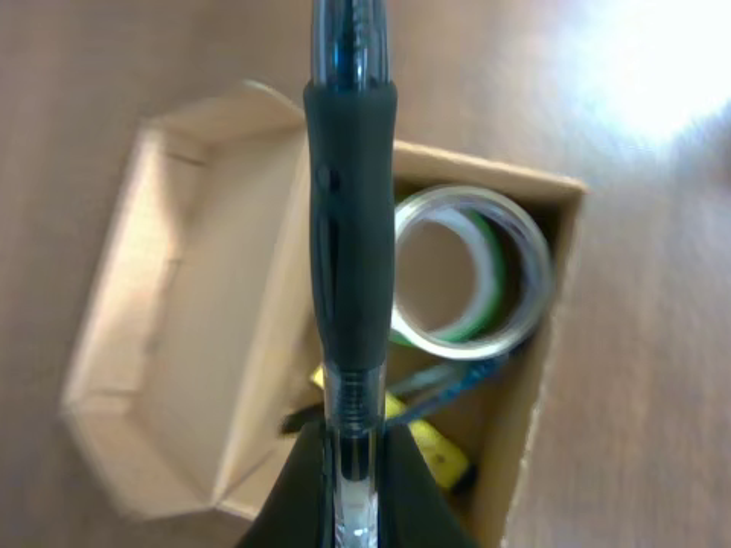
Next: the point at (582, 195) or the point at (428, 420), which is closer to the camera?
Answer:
The point at (582, 195)
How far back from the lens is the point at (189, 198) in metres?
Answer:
0.342 m
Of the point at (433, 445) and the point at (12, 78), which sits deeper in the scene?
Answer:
The point at (12, 78)
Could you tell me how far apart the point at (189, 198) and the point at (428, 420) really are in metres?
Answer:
0.220 m
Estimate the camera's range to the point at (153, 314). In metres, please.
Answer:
0.332 m
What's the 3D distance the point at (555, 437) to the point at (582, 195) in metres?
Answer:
0.165 m
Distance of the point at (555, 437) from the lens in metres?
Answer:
0.315 m
